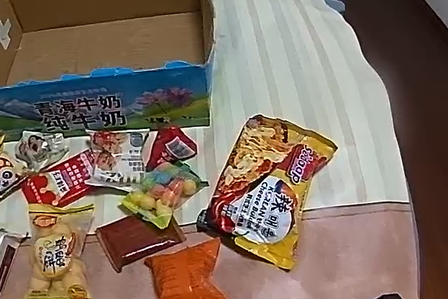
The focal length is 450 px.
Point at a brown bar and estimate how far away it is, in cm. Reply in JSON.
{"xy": [138, 241], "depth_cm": 51.3}
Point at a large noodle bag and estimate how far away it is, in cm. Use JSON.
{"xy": [267, 192], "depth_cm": 51.3}
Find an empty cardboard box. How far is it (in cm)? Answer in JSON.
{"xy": [97, 39], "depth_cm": 69.0}
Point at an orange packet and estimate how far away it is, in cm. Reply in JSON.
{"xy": [185, 285], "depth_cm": 46.9}
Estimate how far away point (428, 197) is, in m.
1.423
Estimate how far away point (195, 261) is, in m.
0.486
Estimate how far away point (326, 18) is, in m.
0.691
